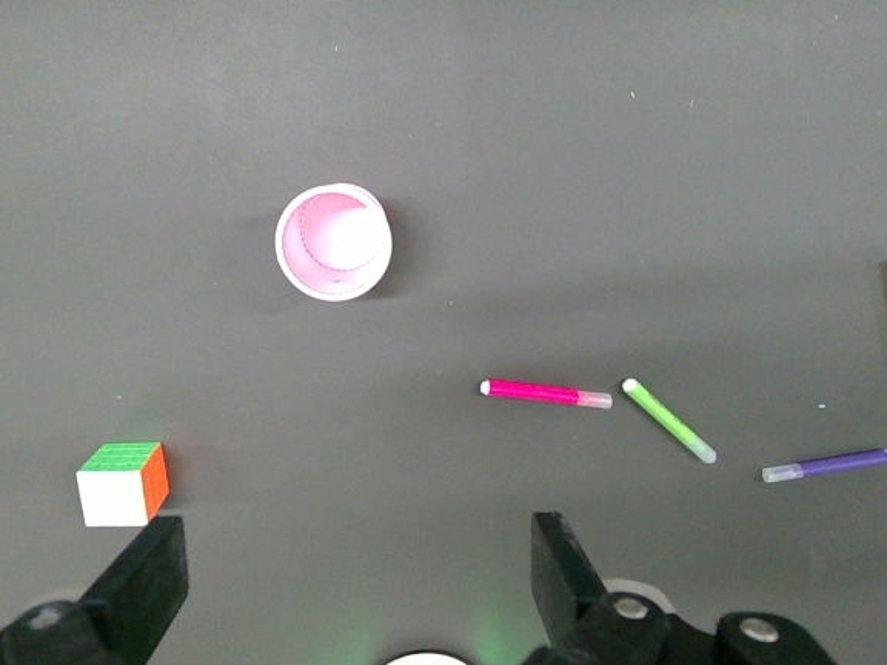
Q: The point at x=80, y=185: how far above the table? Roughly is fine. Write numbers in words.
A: Zero centimetres
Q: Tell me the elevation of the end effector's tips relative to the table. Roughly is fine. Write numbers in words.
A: Forty-two centimetres
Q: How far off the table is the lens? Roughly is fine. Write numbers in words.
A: Fifty-six centimetres
